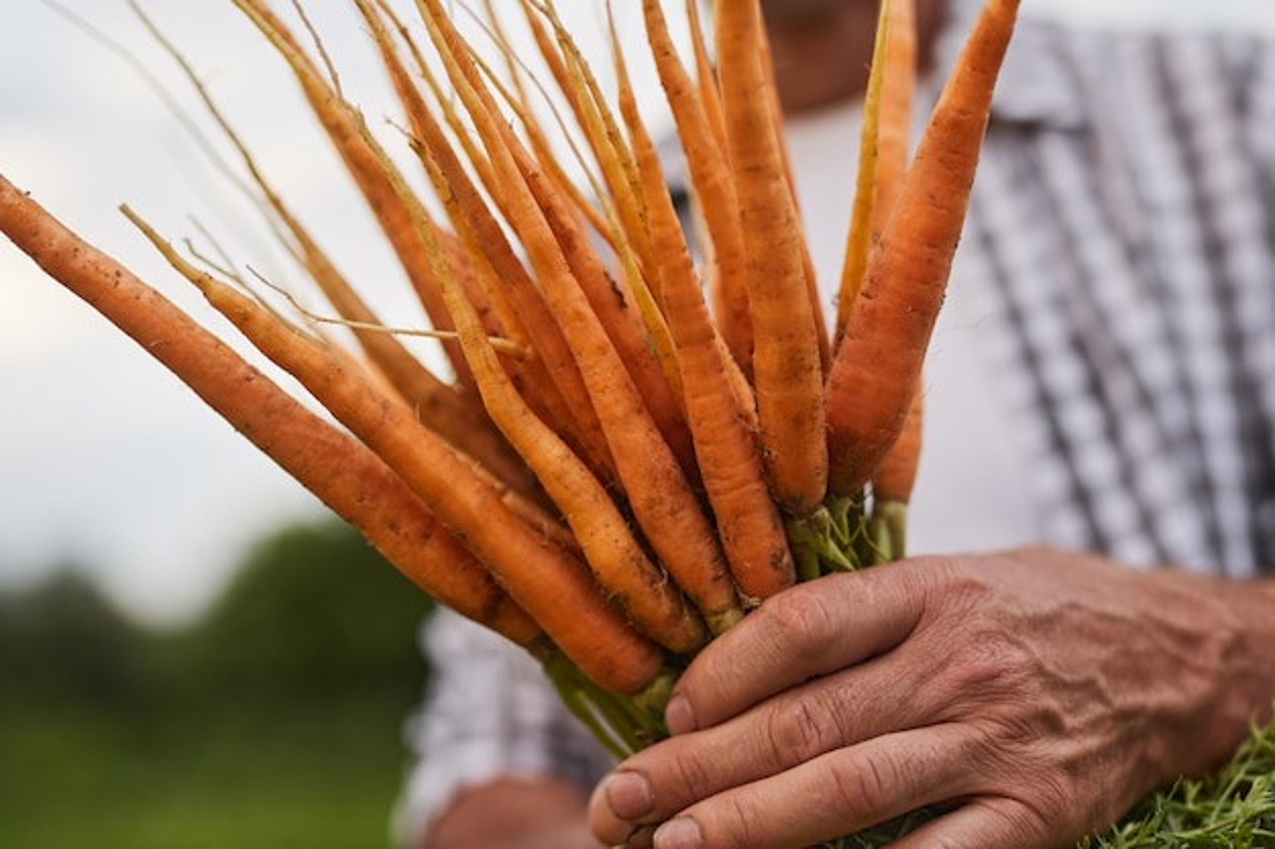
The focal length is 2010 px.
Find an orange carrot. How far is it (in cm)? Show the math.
Pixel: (711, 400)
Edges: (630, 106), (768, 595)
Apparent span = sqrt((768 - 630)^2 + (595 - 106)^2) = 508 px
Real span: about 12.8 cm
Distance from the camera = focal length * real span / apparent span = 2010 * 12.8 / 508 = 50.6 cm
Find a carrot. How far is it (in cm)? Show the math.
Pixel: (457, 499)
Edges: (139, 222), (652, 678)
Apparent span = sqrt((652 - 139)^2 + (678 - 222)^2) = 686 px
Real span: about 17.7 cm
Distance from the camera = focal length * real span / apparent span = 2010 * 17.7 / 686 = 51.9 cm
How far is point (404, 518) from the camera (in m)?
0.532
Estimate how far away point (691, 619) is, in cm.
52.4
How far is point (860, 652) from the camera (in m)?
0.506
